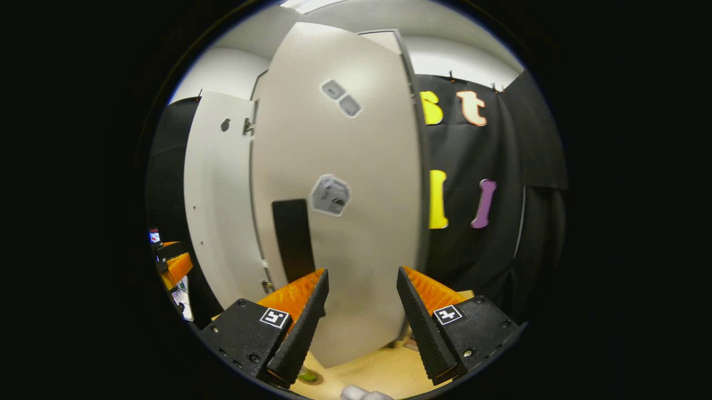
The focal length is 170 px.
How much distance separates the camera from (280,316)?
6.5 centimetres

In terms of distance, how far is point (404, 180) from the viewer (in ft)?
0.880

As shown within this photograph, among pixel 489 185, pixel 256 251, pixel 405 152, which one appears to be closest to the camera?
pixel 405 152

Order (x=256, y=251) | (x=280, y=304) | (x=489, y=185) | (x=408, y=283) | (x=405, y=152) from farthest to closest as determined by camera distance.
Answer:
(x=489, y=185)
(x=256, y=251)
(x=405, y=152)
(x=408, y=283)
(x=280, y=304)

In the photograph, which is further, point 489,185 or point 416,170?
point 489,185

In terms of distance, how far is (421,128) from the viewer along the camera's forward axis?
0.246 m

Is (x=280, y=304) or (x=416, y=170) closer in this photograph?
(x=280, y=304)

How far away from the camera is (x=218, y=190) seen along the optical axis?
31.7 cm

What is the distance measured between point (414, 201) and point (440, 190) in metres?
0.572

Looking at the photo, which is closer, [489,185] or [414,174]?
[414,174]

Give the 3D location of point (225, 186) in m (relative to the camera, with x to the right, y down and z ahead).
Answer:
(-0.357, -0.082, 0.339)

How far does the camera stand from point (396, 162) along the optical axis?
262mm

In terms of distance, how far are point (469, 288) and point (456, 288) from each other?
96mm

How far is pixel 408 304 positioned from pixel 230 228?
0.468 meters

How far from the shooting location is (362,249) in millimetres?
295

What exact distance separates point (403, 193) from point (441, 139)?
660 millimetres

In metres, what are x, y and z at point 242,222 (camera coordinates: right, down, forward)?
(-0.335, 0.030, 0.406)

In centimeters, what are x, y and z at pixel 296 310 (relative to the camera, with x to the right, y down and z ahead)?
(-3.7, 6.9, 8.2)

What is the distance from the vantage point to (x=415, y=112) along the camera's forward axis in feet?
0.778

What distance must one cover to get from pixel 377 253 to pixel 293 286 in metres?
0.203

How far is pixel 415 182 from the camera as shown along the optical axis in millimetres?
268

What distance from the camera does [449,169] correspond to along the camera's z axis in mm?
705

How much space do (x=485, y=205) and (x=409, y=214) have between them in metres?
0.713
